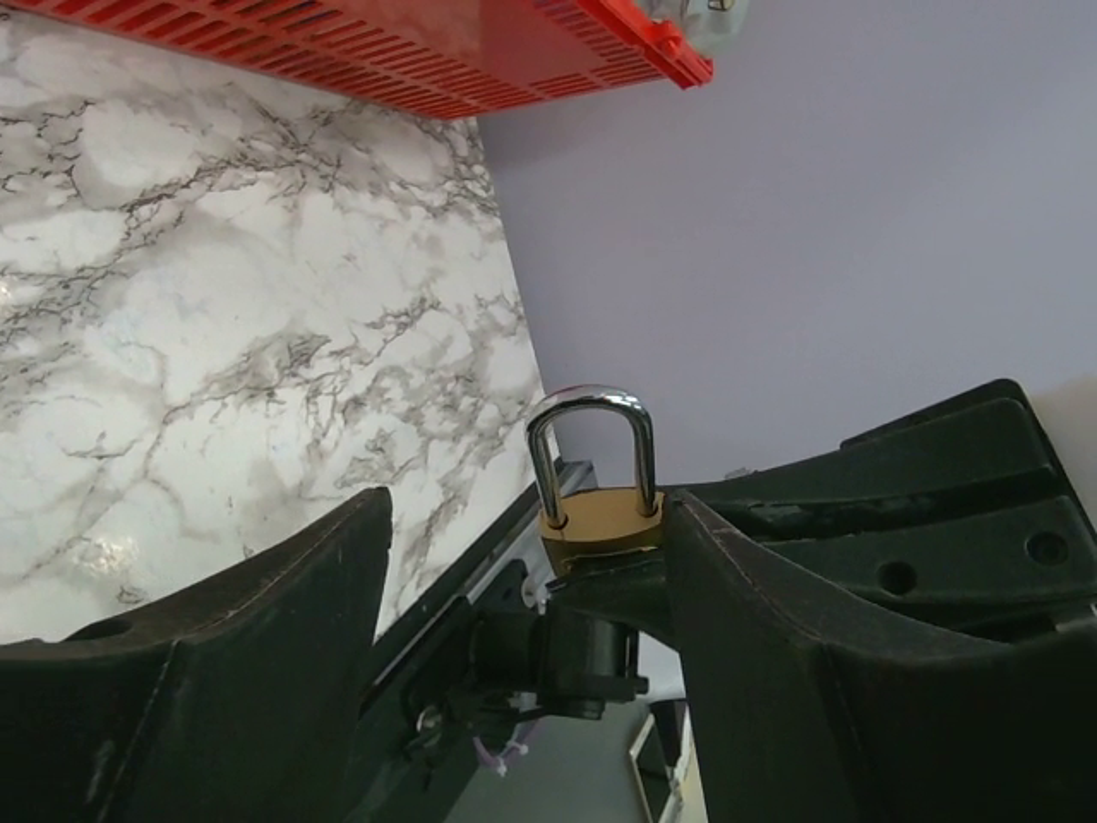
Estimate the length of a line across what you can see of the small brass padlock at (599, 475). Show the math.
Physical size ≈ 2.5 cm
Endpoints: (537, 485), (654, 468)
Size in the image = √((654 - 537)² + (485 - 468)²) = 118 px
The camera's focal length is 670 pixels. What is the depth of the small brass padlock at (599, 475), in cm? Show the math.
Depth = focal length × physical size / size in the image = 670 × 2.5 / 118 = 14.2 cm
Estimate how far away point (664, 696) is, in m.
0.487
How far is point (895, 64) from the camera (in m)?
0.558
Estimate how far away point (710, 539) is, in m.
0.111
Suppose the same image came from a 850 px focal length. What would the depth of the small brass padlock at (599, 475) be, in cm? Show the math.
Depth = focal length × physical size / size in the image = 850 × 2.5 / 118 = 18.0 cm
